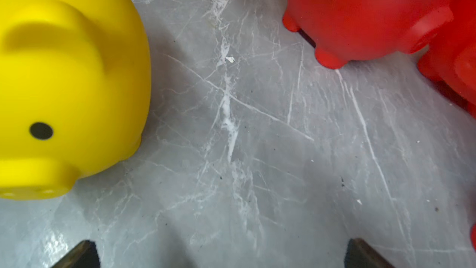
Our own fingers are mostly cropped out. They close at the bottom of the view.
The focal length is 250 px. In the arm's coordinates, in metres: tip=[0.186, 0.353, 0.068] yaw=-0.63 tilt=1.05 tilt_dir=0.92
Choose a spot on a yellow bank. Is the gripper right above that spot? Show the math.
Yellow bank: at (26, 65)
Going straight down, the gripper lands at: (218, 265)
Gap right in the picture ≈ -0.073 m
Gap up in the picture ≈ 0.051 m
Picture right, in the arm's axes = (cos(yaw), sin(yaw)) = (cos(-0.63), sin(-0.63)) = (0.808, -0.589)
Picture up, in the arm's axes = (-sin(yaw), cos(yaw)) = (0.589, 0.808)
Move = gap right * picture right + gap up * picture up = -0.073 * (0.808, -0.589) + 0.051 * (0.589, 0.808) = (-0.029, 0.084) m
Target = tip + move = (0.186, 0.353) + (-0.029, 0.084) = (0.157, 0.437) m
Distance to move = sqrt((-0.029)^2 + 0.084^2) = 0.089 m
Lined up (within 0.02 m)? 0.089 >= 0.02, so no
